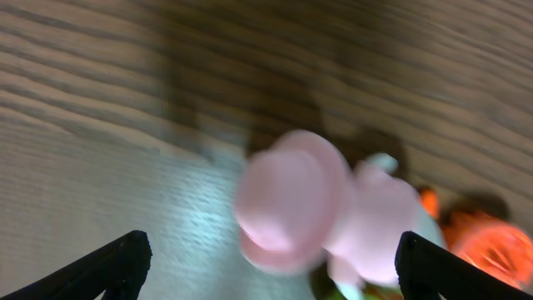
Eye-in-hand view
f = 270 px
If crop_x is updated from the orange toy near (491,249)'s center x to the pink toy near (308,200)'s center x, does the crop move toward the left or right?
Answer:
left
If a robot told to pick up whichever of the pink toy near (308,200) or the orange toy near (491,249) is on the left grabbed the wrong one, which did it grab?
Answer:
the orange toy
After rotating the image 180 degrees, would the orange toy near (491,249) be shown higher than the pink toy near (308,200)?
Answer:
yes
